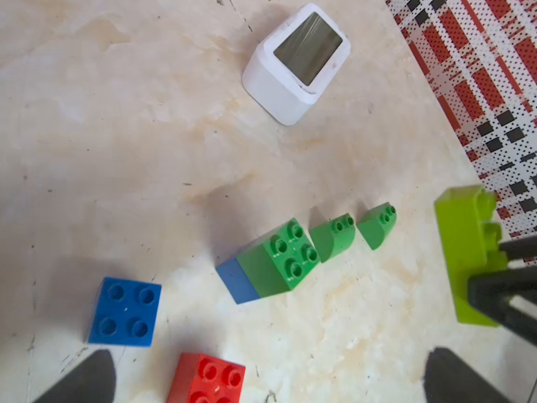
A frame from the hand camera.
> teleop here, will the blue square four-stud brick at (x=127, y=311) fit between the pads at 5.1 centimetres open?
yep
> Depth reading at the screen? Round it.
31 centimetres
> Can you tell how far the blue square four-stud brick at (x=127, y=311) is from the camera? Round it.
17 centimetres
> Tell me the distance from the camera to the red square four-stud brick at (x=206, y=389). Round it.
18 centimetres
